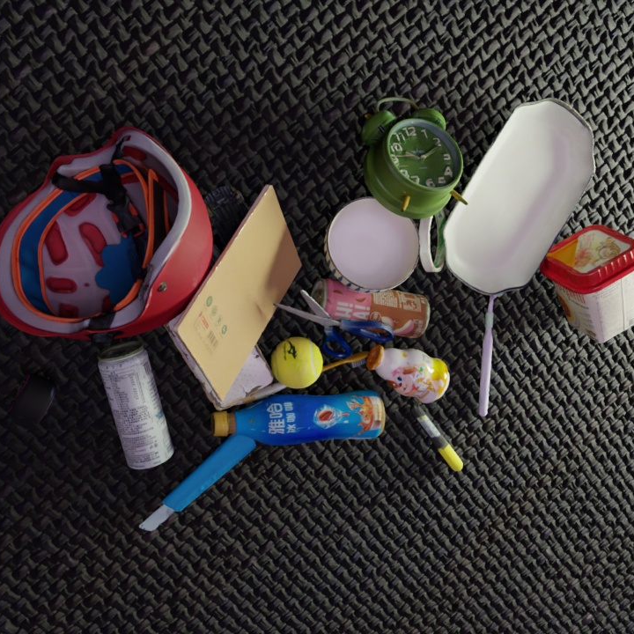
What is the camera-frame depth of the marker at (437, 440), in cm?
113.1
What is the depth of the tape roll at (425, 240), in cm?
102.3
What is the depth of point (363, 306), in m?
1.00
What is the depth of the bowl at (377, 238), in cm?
99.4
